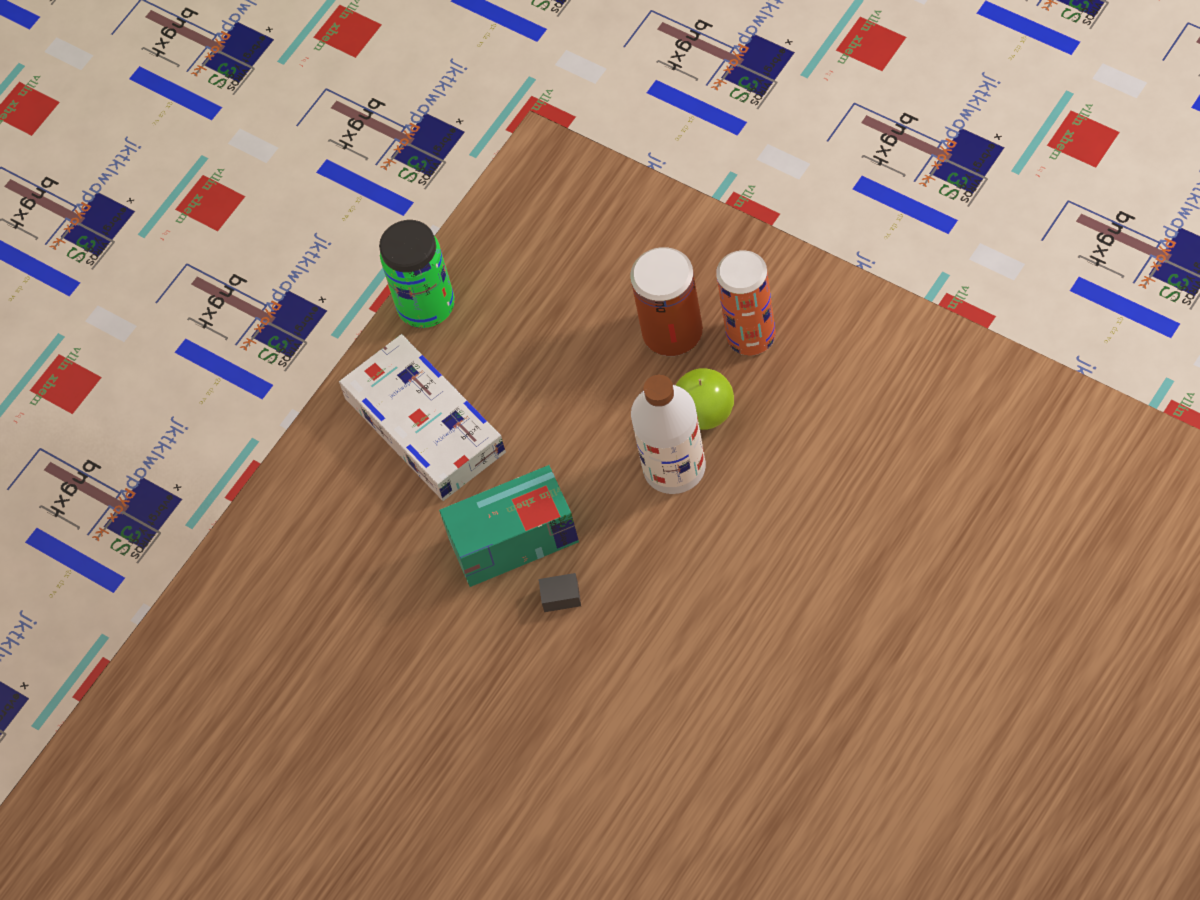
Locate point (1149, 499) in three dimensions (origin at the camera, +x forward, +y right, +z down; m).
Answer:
(3.380, 0.565, 0.051)

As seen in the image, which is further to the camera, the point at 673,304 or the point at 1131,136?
the point at 1131,136

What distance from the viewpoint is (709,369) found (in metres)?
3.461

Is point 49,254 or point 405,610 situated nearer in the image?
point 405,610

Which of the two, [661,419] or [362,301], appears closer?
[661,419]

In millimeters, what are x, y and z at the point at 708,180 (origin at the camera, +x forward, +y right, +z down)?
(4392, 145, -360)

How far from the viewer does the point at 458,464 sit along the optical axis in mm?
3453

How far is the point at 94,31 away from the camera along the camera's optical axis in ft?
15.217

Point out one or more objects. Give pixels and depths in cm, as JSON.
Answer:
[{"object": "bottle", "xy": [668, 436], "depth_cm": 334.8}, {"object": "box", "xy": [509, 525], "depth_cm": 337.9}]

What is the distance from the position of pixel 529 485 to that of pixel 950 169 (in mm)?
1171

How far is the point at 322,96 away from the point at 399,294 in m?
1.069

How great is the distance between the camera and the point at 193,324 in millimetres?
4376

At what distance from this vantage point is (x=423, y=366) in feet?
11.540

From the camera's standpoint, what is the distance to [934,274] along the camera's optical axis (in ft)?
14.037

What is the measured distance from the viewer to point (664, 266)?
11.299 feet

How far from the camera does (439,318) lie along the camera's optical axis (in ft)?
11.722

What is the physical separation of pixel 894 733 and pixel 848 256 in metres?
1.154

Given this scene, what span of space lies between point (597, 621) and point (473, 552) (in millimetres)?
147
